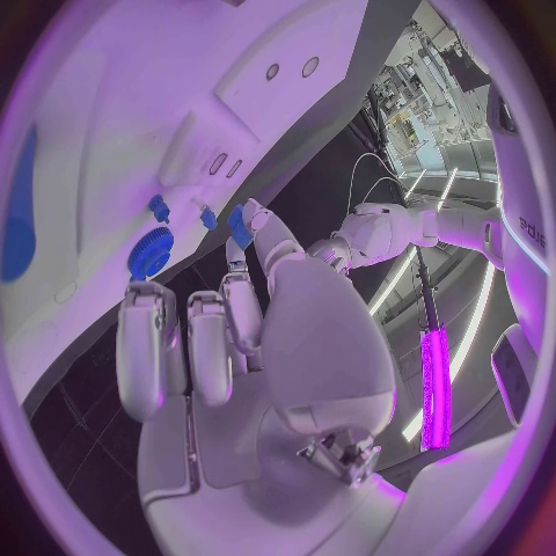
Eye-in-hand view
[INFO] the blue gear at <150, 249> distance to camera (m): 0.136
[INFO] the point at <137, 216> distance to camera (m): 0.100
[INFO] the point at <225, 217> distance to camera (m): 0.329
